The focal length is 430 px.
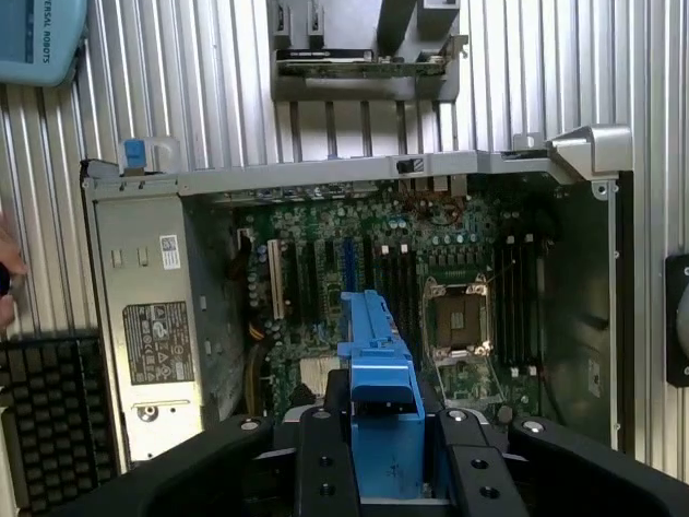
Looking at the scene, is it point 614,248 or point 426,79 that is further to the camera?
point 426,79

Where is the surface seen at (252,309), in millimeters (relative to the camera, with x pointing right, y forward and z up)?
(-101, 475, -57)

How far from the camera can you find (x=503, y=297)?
480 millimetres

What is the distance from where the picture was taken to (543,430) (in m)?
0.10

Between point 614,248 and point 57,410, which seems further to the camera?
point 57,410

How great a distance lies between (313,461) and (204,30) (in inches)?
19.89

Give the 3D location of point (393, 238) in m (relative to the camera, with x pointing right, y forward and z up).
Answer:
(0.054, 0.475, 0.022)

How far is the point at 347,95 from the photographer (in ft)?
1.57

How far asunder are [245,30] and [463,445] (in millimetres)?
496

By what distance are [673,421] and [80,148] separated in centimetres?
77.1

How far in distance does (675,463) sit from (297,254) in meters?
0.53

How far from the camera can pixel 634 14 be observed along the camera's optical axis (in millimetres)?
478

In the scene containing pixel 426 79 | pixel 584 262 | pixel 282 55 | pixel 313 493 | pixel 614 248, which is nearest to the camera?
pixel 313 493

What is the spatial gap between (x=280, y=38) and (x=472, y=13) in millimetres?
215

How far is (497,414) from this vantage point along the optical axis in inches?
19.39

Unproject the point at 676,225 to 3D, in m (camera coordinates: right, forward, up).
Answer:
(0.389, 0.497, 0.038)

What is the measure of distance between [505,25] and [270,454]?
52.3 cm

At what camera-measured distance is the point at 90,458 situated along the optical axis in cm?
48.5

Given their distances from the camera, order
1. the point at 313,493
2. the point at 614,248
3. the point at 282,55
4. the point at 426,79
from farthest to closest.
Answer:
the point at 426,79, the point at 282,55, the point at 614,248, the point at 313,493

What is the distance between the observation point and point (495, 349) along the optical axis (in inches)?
19.11

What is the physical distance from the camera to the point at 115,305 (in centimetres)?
33.1

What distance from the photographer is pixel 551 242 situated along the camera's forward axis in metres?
0.44
